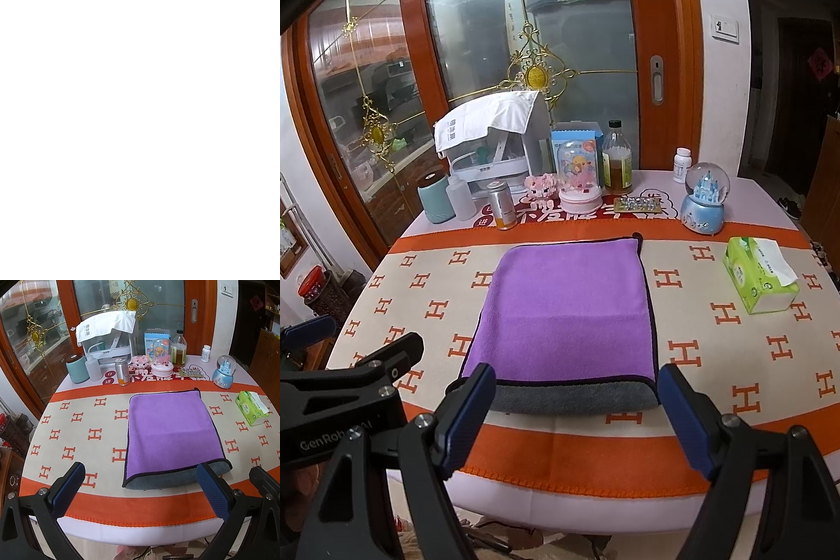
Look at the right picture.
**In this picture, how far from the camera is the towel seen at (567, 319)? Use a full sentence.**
Relative to the camera, the towel seen at (567, 319) sits at a depth of 408 mm.

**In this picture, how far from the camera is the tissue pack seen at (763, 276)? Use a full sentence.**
Relative to the camera, the tissue pack seen at (763, 276) sits at a depth of 332 mm.

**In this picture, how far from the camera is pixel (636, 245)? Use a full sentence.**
Relative to the camera, pixel (636, 245) sits at a depth of 493 mm.

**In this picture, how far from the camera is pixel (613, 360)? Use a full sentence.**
Relative to the camera, pixel (613, 360) sits at a depth of 348 mm.

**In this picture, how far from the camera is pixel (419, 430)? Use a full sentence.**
Relative to the camera, pixel (419, 430) sits at a depth of 70 mm.

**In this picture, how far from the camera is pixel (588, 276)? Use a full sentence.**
Relative to the camera, pixel (588, 276) sits at a depth of 462 mm.

